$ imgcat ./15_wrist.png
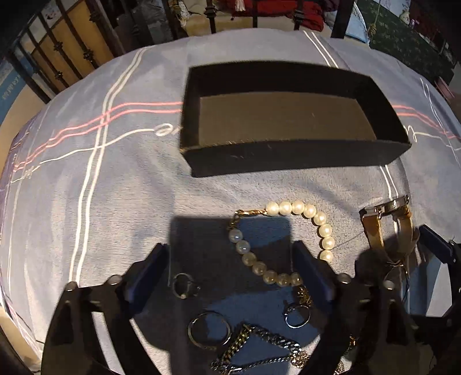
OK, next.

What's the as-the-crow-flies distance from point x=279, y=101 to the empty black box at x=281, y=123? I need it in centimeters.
2.9 cm

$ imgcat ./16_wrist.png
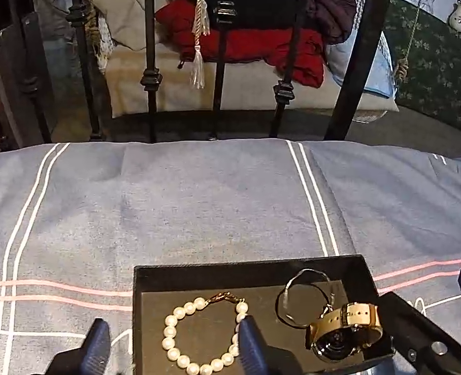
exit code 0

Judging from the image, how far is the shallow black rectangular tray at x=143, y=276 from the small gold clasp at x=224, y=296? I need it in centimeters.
7.0 cm

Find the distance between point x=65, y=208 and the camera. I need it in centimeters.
28.3 cm

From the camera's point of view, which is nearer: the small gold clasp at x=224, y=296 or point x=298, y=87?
The small gold clasp at x=224, y=296

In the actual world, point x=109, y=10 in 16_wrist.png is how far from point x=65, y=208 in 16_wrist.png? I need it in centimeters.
99.6 cm

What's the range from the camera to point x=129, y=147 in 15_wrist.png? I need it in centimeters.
14.7 cm

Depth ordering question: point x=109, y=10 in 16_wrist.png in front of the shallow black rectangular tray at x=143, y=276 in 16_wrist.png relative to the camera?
No

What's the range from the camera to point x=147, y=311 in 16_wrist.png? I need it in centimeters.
22.9 cm

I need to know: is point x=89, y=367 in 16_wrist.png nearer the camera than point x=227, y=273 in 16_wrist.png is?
Yes

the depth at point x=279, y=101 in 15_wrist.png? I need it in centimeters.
15.5 cm

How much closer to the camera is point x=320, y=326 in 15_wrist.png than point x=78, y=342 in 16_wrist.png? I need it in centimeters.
10.4 cm

